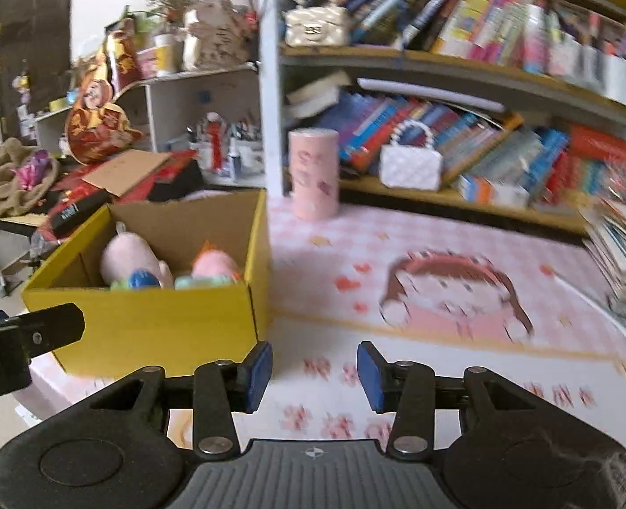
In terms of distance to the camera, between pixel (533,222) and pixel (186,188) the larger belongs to pixel (186,188).
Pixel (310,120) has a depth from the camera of 72.4 cm.
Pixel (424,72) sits 62.8 cm from the camera.
